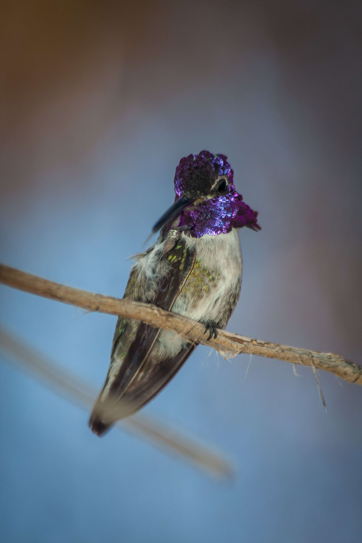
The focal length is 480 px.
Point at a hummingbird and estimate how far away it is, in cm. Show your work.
Pixel: (178, 285)
Opposite edges: (100, 435), (226, 157)
Size in pixels = sqrt((226 - 100)^2 + (435 - 157)^2) = 305 px
True size: about 7.5 cm
Depth = focal length * true size / size in pixels = 480 * 7.5 / 305 = 11.8 cm
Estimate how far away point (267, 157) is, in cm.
16.0
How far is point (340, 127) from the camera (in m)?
0.162
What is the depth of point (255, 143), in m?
0.159
